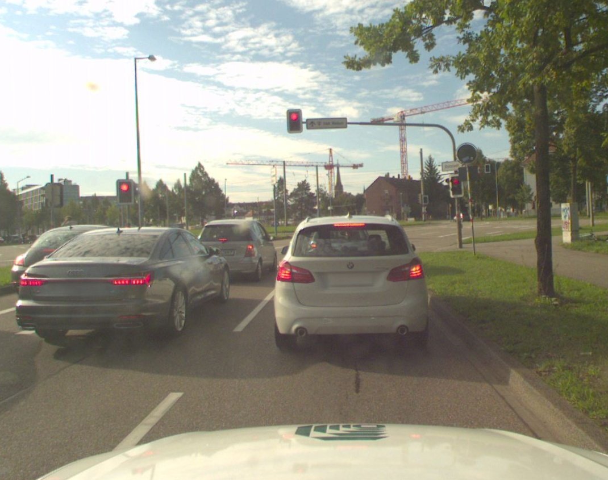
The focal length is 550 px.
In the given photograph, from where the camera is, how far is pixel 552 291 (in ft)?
26.1

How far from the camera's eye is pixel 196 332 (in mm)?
7660

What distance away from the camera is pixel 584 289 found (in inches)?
352

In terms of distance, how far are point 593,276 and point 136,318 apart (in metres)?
8.68

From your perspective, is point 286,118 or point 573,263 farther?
point 286,118

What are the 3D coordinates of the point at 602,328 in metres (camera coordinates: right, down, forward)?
(3.39, 0.98, 6.09)

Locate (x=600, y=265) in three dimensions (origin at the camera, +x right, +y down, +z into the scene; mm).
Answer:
(6865, 572, 12341)

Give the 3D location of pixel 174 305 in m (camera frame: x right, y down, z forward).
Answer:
(-1.65, 0.82, 7.31)

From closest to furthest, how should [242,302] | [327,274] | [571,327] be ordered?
[327,274] < [571,327] < [242,302]

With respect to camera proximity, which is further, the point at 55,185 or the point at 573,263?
the point at 55,185

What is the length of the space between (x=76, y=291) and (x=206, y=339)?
1659 mm

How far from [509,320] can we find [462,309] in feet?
3.87

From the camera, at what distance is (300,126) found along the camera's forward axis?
23.2m

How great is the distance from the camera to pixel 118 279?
6.65 m

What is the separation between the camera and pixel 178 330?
732 centimetres

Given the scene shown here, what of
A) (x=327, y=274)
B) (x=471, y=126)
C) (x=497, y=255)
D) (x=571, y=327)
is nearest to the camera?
(x=327, y=274)

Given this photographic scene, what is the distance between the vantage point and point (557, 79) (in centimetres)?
903

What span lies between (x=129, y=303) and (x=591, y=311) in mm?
5898

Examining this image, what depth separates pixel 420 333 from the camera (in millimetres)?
5994

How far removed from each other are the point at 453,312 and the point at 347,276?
2.47 m

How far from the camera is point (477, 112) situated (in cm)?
938

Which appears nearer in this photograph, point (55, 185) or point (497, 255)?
point (497, 255)

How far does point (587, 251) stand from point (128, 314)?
1491 cm
